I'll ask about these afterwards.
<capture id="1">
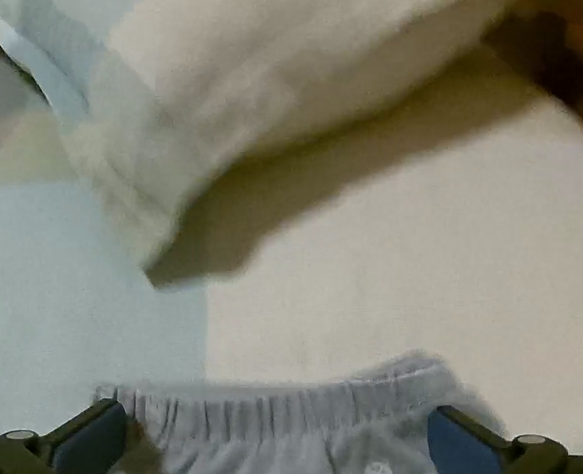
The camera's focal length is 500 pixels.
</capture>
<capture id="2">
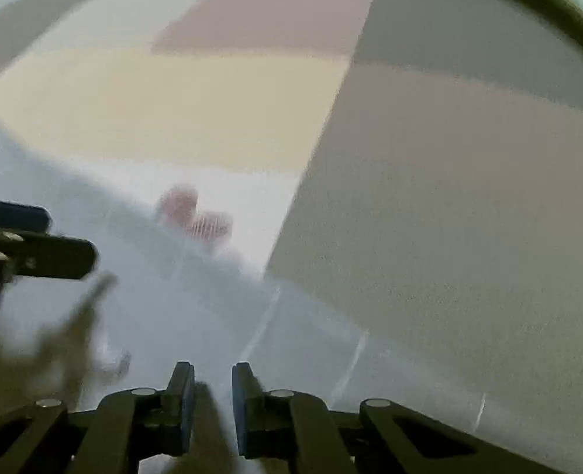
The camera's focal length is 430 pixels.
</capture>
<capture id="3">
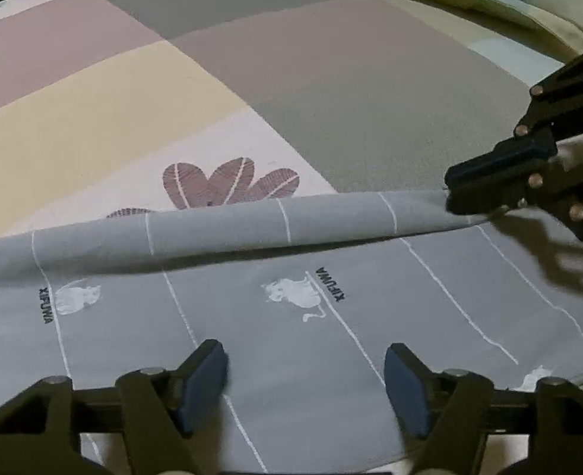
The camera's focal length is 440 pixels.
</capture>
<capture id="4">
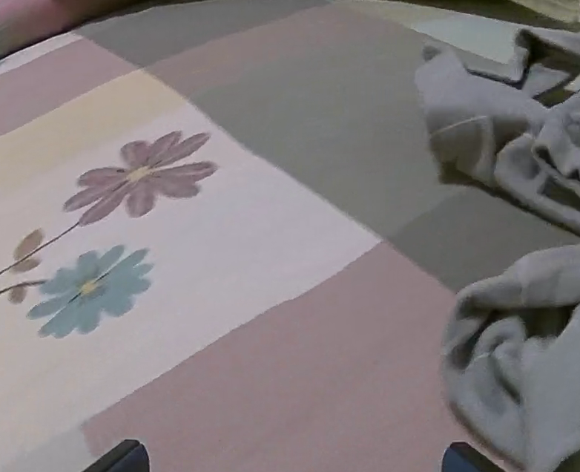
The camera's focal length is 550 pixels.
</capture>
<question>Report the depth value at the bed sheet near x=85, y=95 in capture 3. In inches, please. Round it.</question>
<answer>approx. 10 inches</answer>
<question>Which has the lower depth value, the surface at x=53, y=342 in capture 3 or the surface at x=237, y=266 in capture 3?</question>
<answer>the surface at x=53, y=342 in capture 3</answer>
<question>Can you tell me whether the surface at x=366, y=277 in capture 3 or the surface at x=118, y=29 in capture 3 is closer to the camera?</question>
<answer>the surface at x=366, y=277 in capture 3</answer>
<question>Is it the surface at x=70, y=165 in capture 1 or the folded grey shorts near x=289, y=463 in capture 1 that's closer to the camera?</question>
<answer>the folded grey shorts near x=289, y=463 in capture 1</answer>
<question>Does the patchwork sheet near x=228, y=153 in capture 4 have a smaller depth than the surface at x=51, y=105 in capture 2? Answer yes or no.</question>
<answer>no</answer>
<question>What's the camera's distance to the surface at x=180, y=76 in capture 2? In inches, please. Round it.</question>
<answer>approx. 12 inches</answer>
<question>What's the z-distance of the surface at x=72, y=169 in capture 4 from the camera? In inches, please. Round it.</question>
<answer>approx. 15 inches</answer>
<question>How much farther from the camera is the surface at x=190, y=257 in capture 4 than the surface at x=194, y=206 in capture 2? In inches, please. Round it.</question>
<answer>3 inches</answer>
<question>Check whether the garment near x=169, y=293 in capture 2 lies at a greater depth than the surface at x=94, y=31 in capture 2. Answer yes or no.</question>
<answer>no</answer>
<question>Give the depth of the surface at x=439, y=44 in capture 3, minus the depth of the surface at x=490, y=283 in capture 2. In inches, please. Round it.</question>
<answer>7 inches</answer>
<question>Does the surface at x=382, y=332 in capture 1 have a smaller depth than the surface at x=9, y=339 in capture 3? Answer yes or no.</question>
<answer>no</answer>
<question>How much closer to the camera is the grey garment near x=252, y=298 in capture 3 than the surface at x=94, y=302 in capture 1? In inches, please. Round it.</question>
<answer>2 inches</answer>
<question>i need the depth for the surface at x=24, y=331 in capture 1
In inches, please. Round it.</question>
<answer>approx. 8 inches</answer>
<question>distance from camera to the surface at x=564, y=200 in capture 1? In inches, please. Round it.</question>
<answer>approx. 12 inches</answer>
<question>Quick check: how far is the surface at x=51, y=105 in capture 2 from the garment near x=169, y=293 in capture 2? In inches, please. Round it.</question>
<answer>approx. 8 inches</answer>
